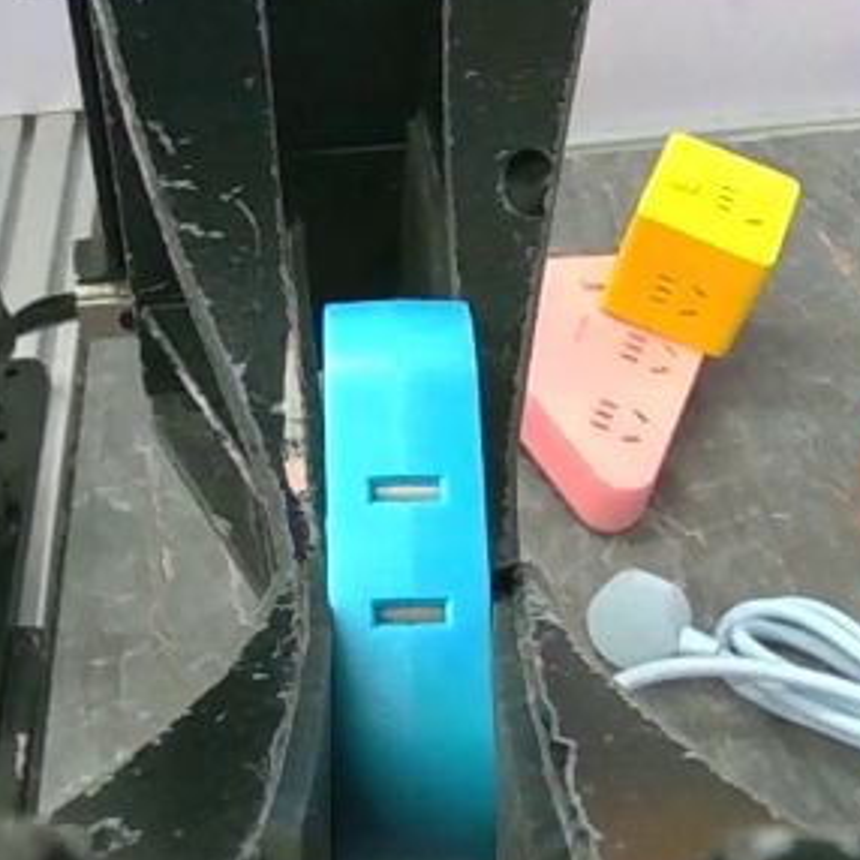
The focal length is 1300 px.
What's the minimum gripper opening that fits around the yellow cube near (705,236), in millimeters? 57 millimeters
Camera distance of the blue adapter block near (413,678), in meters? 0.126 meters
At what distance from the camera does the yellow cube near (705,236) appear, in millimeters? 517 millimeters
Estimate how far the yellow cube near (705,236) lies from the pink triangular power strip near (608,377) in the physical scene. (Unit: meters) 0.070 meters
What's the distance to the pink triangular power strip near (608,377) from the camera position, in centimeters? 54.3 centimeters
